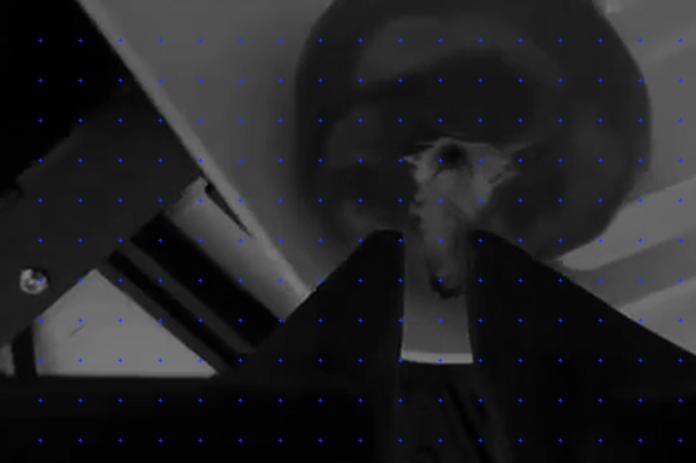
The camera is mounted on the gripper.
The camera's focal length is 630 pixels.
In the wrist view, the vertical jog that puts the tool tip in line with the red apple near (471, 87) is 28mm up.
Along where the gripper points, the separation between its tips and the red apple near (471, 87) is 11mm.
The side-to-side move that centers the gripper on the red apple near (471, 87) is 6mm right.
